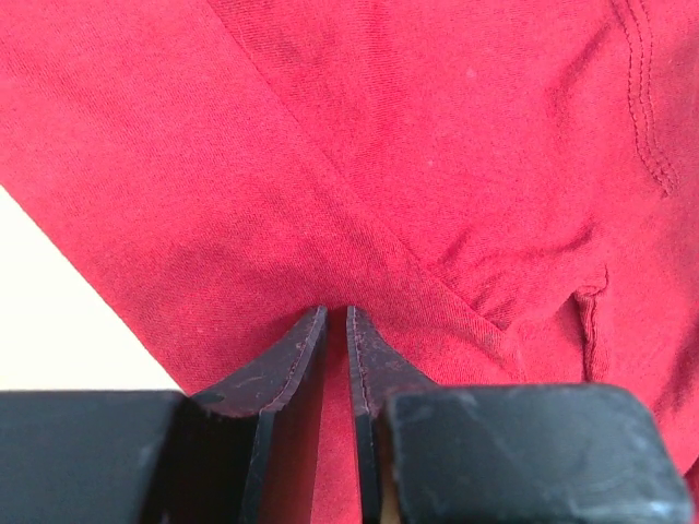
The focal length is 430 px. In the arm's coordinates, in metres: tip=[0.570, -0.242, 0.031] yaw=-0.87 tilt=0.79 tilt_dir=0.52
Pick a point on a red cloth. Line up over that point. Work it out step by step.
Red cloth: at (472, 171)
Spot straight below the gripper: (335, 314)
Error right in the image ~ 0.048 m
Error up in the image ~ 0.048 m
Image right, in the arm's axes = (cos(yaw), sin(yaw)) = (cos(-0.87), sin(-0.87)) = (0.645, -0.764)
Image up, in the arm's axes = (-sin(yaw), cos(yaw)) = (0.764, 0.645)
Move = error right * image right + error up * image up = 0.048 * (0.645, -0.764) + 0.048 * (0.764, 0.645) = (0.068, -0.006) m
Target = tip + move = (0.570, -0.242) + (0.068, -0.006) = (0.638, -0.248) m
Distance to move = sqrt(0.068**2 + (-0.006)**2) = 0.068 m
Already lined up (within 0.02 m)? 0.068 >= 0.02, so no
